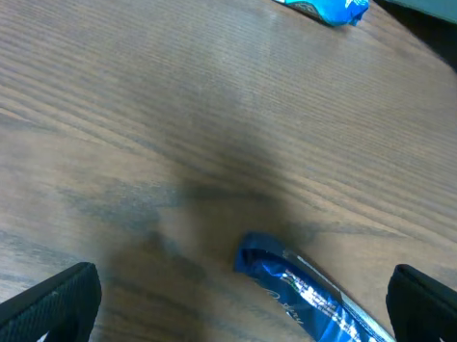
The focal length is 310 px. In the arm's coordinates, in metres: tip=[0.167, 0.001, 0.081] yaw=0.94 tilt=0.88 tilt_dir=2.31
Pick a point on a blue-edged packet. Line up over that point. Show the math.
Blue-edged packet: pixel (334, 321)
Going straight down, the gripper lands at: (198, 289)
Error right in the picture ≈ 0.077 m
Error up in the picture ≈ -0.016 m
Picture right, in the arm's axes = (cos(yaw), sin(yaw)) = (cos(0.94), sin(0.94)) = (0.590, 0.808)
Picture up, in the arm's axes = (-sin(yaw), cos(yaw)) = (-0.808, 0.590)
Move = error right × picture right + error up × picture up = 0.077 × (0.590, 0.808) + (-0.016) × (-0.808, 0.590) = (0.058, 0.053) m
Goal = tip + move = (0.167, 0.001) + (0.058, 0.053) = (0.225, 0.054) m
Distance to move = √(0.058² + 0.053²) = 0.079 m
Lined up to begin with (within 0.02 m)? 0.079 ≥ 0.02, so no
